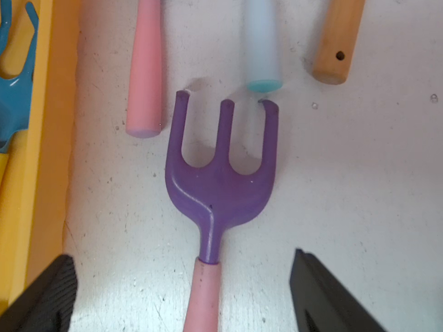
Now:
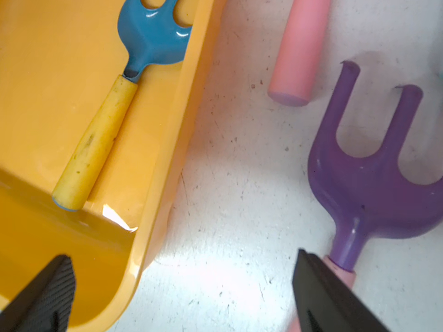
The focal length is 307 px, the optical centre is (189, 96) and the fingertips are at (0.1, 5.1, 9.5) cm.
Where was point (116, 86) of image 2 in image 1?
out of view
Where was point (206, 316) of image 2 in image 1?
out of view
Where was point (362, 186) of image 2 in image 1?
[207, 189]
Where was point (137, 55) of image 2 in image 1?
[2, 125]
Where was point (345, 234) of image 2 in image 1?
[206, 233]
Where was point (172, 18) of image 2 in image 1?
[31, 84]
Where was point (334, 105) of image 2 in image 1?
[175, 128]
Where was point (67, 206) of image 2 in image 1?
out of view
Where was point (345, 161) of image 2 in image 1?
[192, 172]
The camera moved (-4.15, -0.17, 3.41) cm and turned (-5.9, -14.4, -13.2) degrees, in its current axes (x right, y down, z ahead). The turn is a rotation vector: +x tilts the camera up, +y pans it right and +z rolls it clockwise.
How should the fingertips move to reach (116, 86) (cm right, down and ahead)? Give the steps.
Match in image 1: out of view, so can't triangulate
Depth ~ 23.7 cm
Right of the camera = (x - centre x) * depth / focal length = (116 - 189) * 23.7 / 307 = -5.6 cm
Down from the camera = (y - centre y) * depth / focal length = (86 - 96) * 23.7 / 307 = -0.8 cm
From the fingertips = (right, down, depth) - fingertips = (-5.6, -0.8, 23.7) - (0.1, 5.1, 9.5) = (-5.7, -5.9, 14.2) cm
Is that point where the fingertips would close? no
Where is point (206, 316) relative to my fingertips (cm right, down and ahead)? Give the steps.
Match in image 1: out of view, so can't triangulate
Depth ~ 20.5 cm
Right of the camera ~ 1.1 cm
Down from the camera ~ 13.7 cm
From the fingertips = (right, down, depth) - fingertips = (1.1, 13.7, 20.5) - (0.1, 5.1, 9.5) = (1.0, 8.6, 11.0) cm
Is that point where the fingertips would close? no
